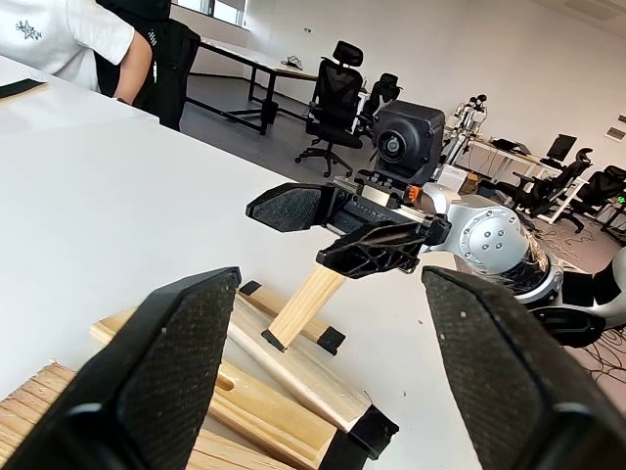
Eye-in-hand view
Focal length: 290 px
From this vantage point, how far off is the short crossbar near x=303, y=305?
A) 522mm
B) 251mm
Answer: B
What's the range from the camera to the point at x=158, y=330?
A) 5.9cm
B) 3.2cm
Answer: A
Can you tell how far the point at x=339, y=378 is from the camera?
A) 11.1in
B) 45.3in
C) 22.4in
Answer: A
